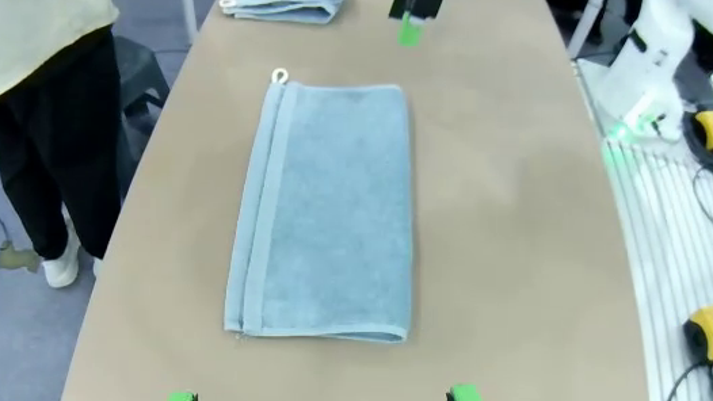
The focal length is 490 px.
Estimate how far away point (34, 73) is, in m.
0.643
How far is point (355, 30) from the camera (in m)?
0.683
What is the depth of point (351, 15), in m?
0.702
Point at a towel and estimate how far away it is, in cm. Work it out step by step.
Pixel: (321, 243)
Edge pixels: (241, 206), (411, 214)
Apparent size = √((411 - 241)² + (214 - 206)²) = 170 px
Actual size ≈ 18.2 cm
Depth = focal length × actual size / apparent size = 490 × 18.2 / 170 = 52.5 cm
